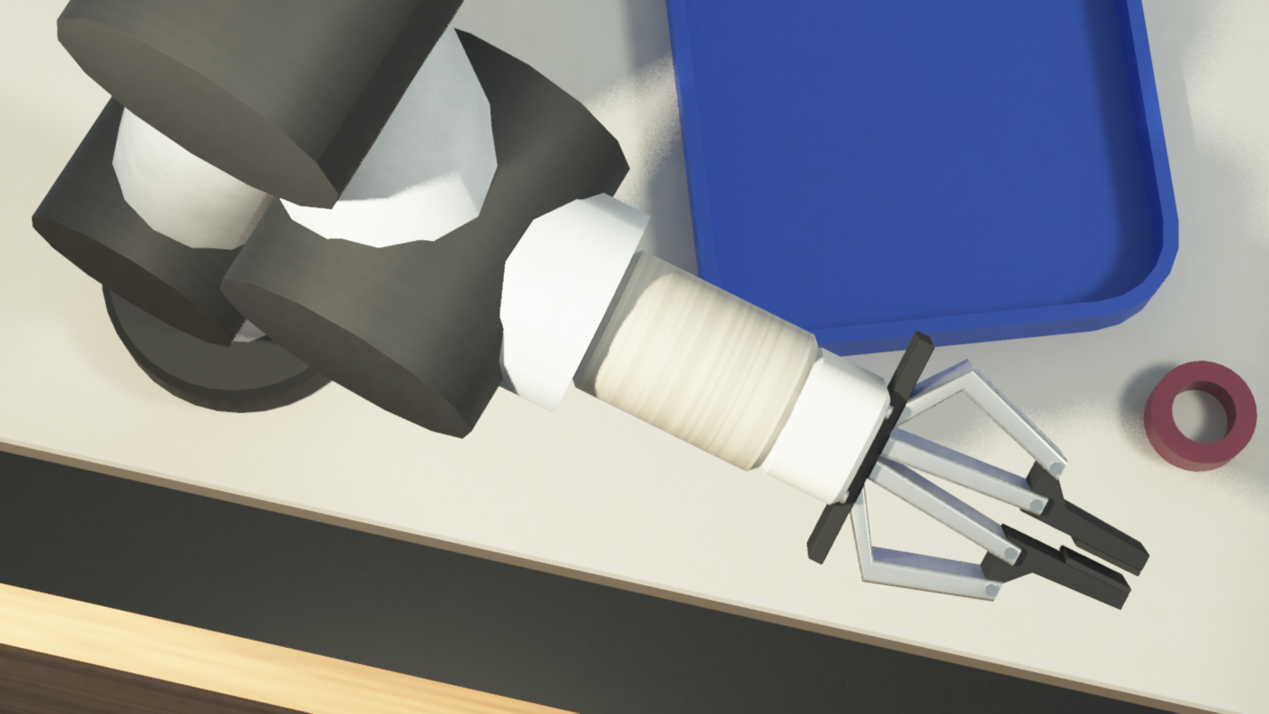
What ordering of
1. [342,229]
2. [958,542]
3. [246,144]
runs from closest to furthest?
1. [246,144]
2. [342,229]
3. [958,542]

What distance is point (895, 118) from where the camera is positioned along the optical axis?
4.511ft

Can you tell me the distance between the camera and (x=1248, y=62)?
4.558ft

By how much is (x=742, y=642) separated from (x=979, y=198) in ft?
2.197

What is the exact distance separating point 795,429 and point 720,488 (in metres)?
0.399

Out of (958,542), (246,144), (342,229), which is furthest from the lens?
(958,542)

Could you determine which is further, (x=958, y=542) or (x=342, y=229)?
(x=958, y=542)

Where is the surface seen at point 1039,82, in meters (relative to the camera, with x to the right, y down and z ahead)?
(0.211, -0.143, 1.381)

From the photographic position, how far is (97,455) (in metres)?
1.326

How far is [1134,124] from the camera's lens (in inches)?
54.17

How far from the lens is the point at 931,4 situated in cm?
139.2

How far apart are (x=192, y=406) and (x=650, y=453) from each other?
231 millimetres

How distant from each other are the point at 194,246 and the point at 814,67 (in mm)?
392

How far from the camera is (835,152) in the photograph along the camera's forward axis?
4.494 ft

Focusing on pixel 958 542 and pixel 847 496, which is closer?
pixel 847 496

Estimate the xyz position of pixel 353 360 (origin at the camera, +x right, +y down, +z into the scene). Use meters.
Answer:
(-0.099, 0.001, 0.930)

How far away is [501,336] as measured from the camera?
0.919 metres

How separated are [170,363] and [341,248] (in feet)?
1.406

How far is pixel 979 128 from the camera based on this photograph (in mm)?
1374

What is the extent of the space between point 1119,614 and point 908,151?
10.24 inches

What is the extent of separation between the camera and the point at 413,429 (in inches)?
52.43

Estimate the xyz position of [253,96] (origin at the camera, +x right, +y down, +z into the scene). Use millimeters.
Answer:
(-113, -78, 790)
